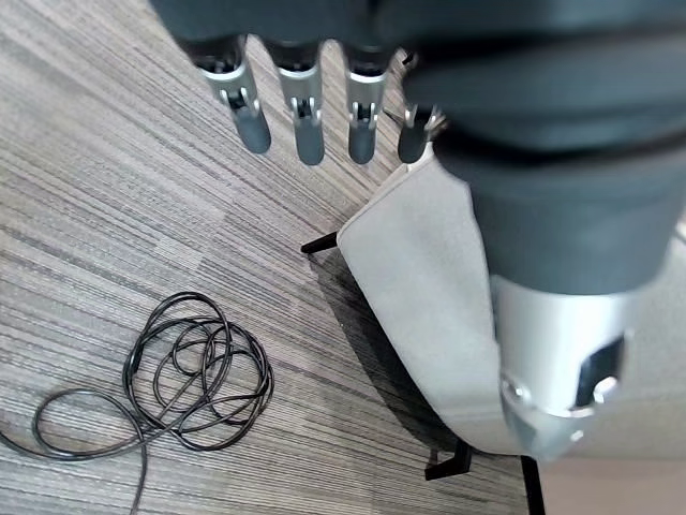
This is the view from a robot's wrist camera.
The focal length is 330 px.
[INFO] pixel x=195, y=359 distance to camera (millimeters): 535
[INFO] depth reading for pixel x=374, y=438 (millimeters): 732
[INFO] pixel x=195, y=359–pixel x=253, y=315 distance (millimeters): 133
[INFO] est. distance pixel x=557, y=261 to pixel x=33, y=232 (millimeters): 608
